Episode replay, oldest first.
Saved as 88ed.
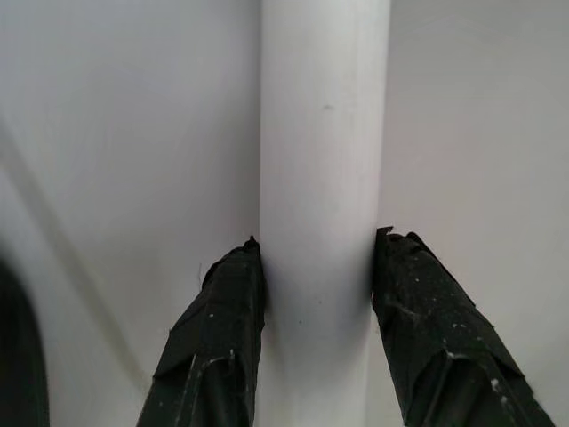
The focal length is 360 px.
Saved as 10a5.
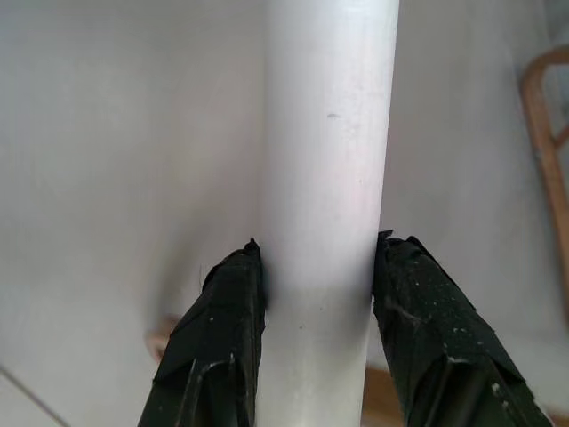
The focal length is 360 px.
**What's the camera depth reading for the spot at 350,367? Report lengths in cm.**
9.5

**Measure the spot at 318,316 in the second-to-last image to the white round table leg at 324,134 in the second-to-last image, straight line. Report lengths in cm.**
4.3

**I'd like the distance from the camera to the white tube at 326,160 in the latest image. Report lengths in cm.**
8.1

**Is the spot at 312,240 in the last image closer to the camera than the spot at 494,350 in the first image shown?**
No

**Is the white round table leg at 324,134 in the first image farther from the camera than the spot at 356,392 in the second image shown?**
No

